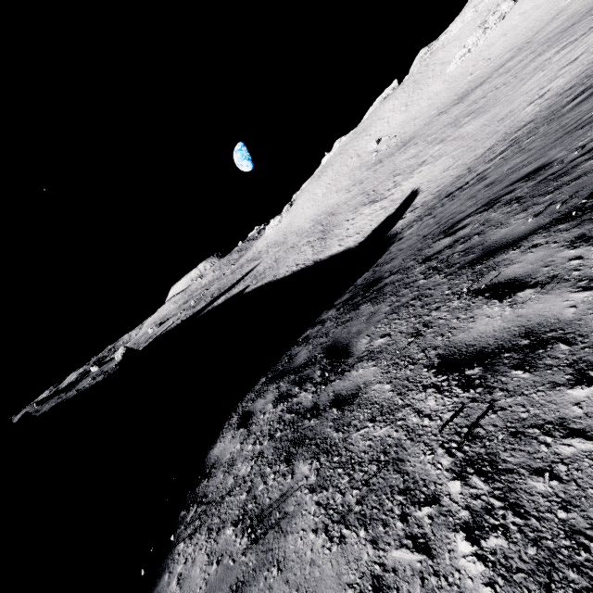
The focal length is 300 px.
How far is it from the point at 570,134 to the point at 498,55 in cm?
5759

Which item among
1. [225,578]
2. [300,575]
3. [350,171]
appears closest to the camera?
[300,575]

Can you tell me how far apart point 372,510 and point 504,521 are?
0.78m

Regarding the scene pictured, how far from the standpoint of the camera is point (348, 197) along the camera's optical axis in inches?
2083

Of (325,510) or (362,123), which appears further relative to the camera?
(362,123)

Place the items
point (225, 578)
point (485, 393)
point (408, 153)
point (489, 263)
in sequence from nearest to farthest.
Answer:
1. point (485, 393)
2. point (225, 578)
3. point (489, 263)
4. point (408, 153)

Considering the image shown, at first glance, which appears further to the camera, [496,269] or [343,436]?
[496,269]

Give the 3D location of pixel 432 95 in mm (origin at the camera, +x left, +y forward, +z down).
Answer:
(-26153, 57125, -38649)

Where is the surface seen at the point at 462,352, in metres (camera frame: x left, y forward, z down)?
(-1.46, 2.60, 0.49)

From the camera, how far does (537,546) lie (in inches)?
49.0

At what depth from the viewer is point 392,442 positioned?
2.29m

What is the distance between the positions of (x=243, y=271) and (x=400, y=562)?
78.2 metres

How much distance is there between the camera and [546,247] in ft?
10.0

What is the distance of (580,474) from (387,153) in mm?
63778

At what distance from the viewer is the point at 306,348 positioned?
6.48 metres

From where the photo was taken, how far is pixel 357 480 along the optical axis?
2209 mm

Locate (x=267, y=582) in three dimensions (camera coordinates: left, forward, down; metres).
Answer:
(0.19, 1.96, 1.89)

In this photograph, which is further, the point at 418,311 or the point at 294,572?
the point at 418,311

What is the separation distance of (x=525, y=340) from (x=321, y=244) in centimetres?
4200

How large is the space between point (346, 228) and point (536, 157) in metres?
32.7

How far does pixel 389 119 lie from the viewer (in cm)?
6512

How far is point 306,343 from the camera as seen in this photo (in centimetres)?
707

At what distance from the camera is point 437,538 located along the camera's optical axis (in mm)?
1526
